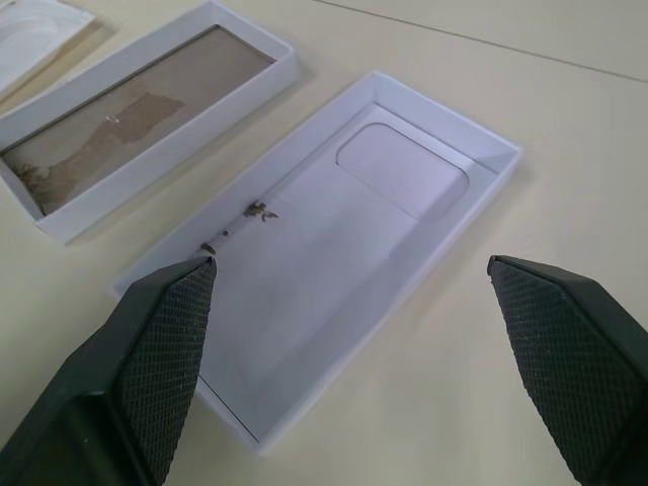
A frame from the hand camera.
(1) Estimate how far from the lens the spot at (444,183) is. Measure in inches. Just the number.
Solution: 8.8
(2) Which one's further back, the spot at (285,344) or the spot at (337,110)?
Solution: spot at (337,110)
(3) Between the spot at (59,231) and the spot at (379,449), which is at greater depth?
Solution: spot at (59,231)
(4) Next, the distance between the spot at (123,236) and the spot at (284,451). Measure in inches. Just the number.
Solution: 5.9
